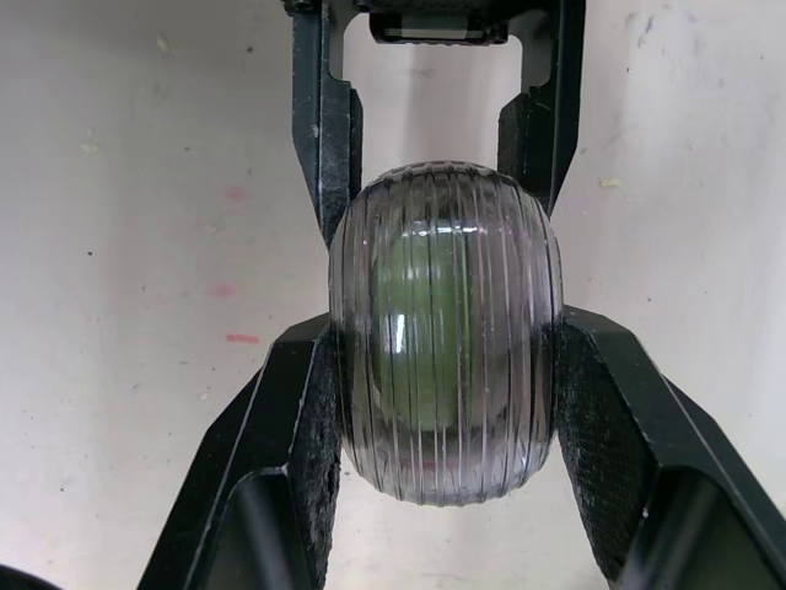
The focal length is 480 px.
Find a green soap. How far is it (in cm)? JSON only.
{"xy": [424, 322], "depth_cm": 8.1}
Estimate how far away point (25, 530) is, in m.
0.18
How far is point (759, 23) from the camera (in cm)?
20.5
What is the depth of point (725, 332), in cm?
22.0
